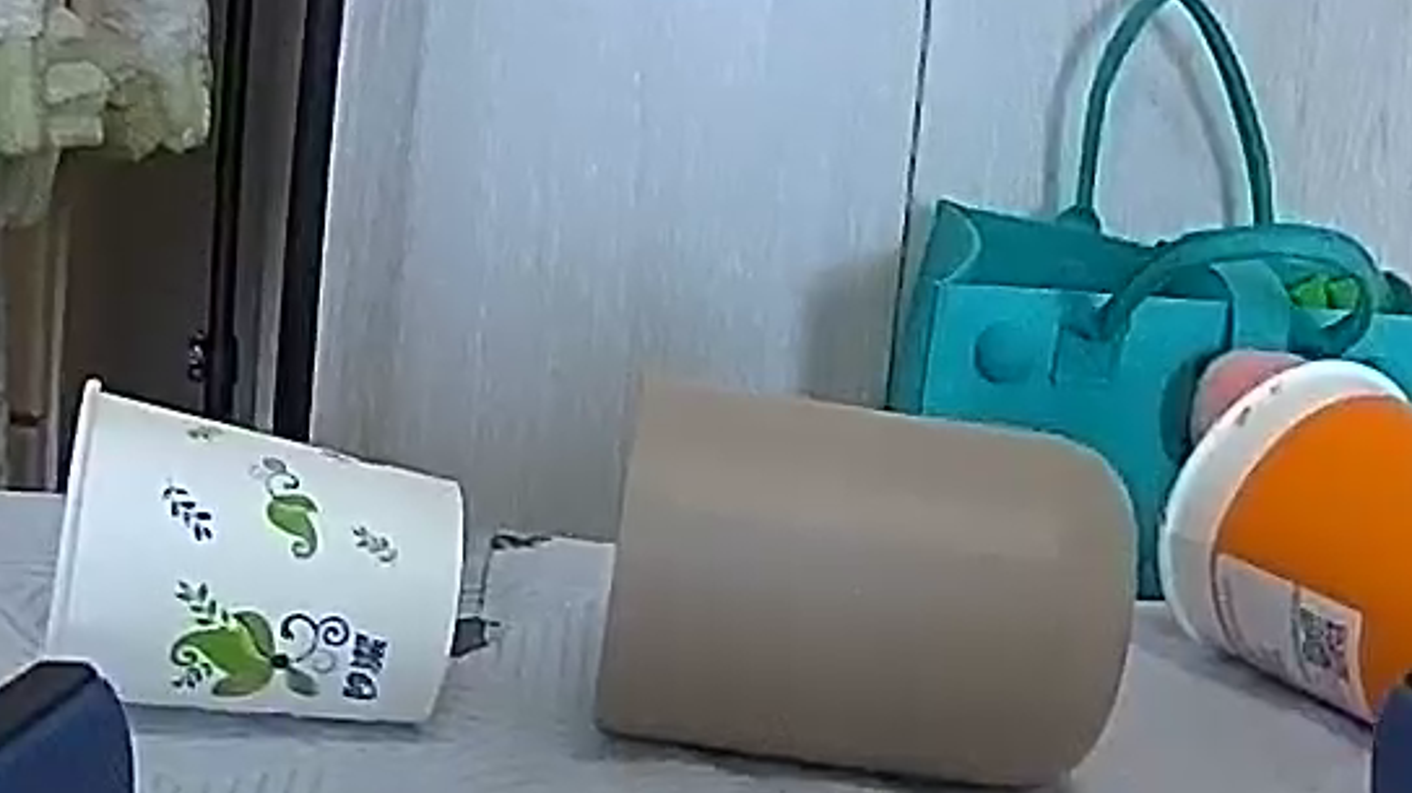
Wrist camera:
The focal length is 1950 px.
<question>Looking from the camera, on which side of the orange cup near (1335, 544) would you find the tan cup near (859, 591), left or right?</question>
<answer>Left.</answer>
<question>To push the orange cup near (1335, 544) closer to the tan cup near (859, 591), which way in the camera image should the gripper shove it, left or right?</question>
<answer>Left.</answer>
